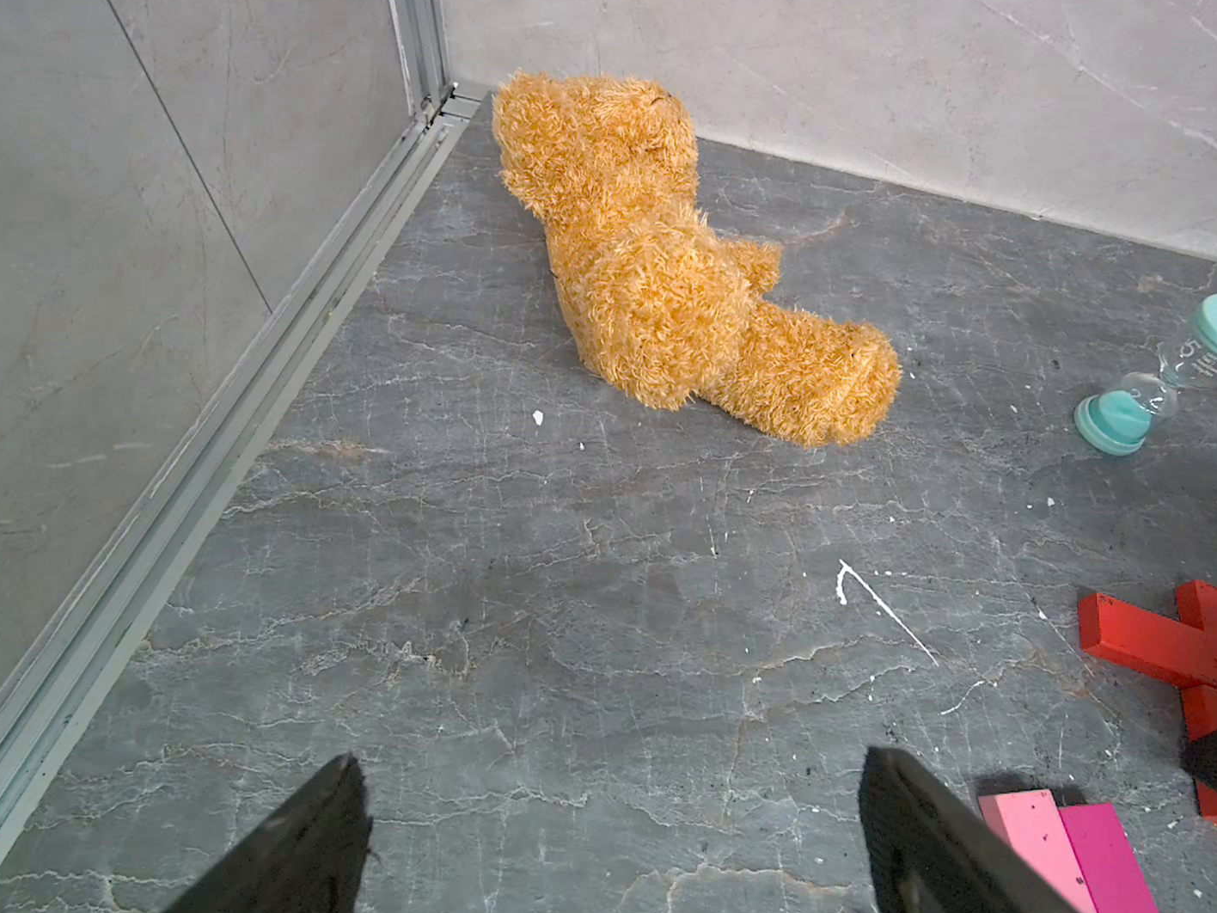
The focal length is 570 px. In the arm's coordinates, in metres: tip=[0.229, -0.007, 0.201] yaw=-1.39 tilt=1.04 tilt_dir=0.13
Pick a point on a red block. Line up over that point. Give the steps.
Red block: at (1214, 710)
Spot straight below the gripper: (583, 839)
Offset right in the image: about 0.324 m
Offset up in the image: about 0.053 m
Image right, in the arm's axes = (cos(yaw), sin(yaw)) = (cos(-1.39), sin(-1.39)) = (0.180, -0.984)
Image up, in the arm's axes = (-sin(yaw), cos(yaw)) = (0.984, 0.180)
Move = offset right * image right + offset up * image up = 0.324 * (0.180, -0.984) + 0.053 * (0.984, 0.180) = (0.110, -0.309) m
New position = tip + move = (0.229, -0.007) + (0.110, -0.309) = (0.339, -0.316) m
Distance to move = sqrt(0.110^2 + (-0.309)^2) = 0.328 m
Lined up before the move (within 0.02 m)? 0.328 >= 0.02, so no
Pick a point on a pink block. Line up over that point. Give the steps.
Pink block: at (1111, 871)
Spot straight below the gripper: (583, 839)
Offset right in the image: about 0.234 m
Offset up in the image: about -0.012 m
Image right, in the arm's axes = (cos(yaw), sin(yaw)) = (cos(-1.39), sin(-1.39)) = (0.180, -0.984)
Image up, in the arm's axes = (-sin(yaw), cos(yaw)) = (0.984, 0.180)
Move = offset right * image right + offset up * image up = 0.234 * (0.180, -0.984) + (-0.012) * (0.984, 0.180) = (0.030, -0.232) m
New position = tip + move = (0.229, -0.007) + (0.030, -0.232) = (0.259, -0.239) m
Distance to move = sqrt(0.030^2 + (-0.232)^2) = 0.234 m
Lined up before the move (within 0.02 m)? 0.234 >= 0.02, so no
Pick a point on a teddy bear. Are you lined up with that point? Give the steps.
Teddy bear: at (675, 323)
Spot straight below the gripper: (583, 839)
Offset right in the image: about 0.026 m
Offset up in the image: about 0.154 m
Image right, in the arm's axes = (cos(yaw), sin(yaw)) = (cos(-1.39), sin(-1.39)) = (0.180, -0.984)
Image up, in the arm's axes = (-sin(yaw), cos(yaw)) = (0.984, 0.180)
Move = offset right * image right + offset up * image up = 0.026 * (0.180, -0.984) + 0.154 * (0.984, 0.180) = (0.156, 0.002) m
New position = tip + move = (0.229, -0.007) + (0.156, 0.002) = (0.385, -0.005) m
Distance to move = sqrt(0.156^2 + 0.002^2) = 0.156 m
Lined up (within 0.02 m)? 0.156 >= 0.02, so no
